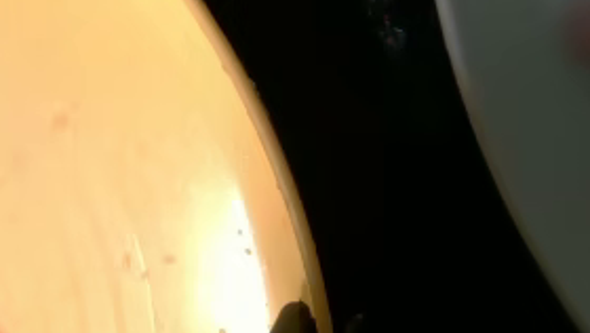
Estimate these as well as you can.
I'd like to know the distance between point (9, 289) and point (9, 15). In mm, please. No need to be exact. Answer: roughly 45 mm
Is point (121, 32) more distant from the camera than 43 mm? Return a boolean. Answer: True
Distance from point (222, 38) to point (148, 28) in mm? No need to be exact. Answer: It's about 11 mm.
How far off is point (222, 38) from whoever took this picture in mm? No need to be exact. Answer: 97 mm.
